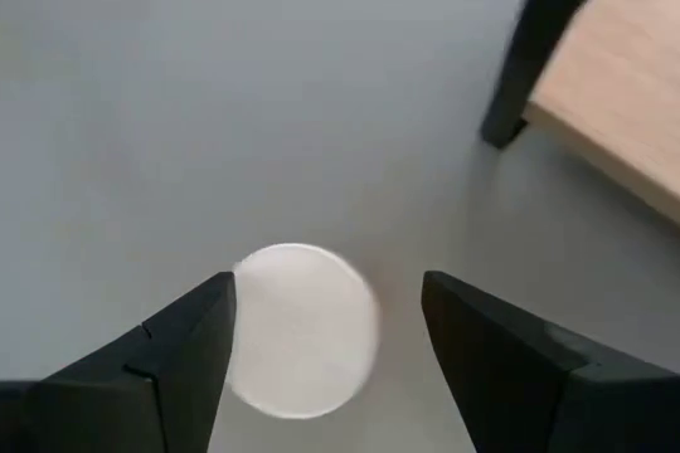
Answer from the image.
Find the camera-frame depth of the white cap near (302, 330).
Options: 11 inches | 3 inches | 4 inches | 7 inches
4 inches

